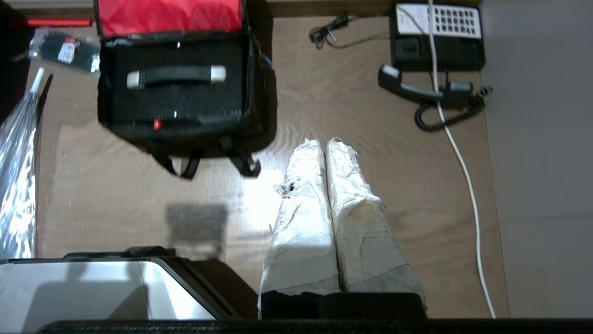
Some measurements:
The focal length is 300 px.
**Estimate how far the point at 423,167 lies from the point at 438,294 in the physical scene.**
279 mm

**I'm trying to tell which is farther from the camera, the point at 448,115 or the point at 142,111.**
The point at 448,115

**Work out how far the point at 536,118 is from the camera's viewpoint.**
550 mm

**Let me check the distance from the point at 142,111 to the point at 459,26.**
745 mm

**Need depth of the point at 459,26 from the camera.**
718 mm

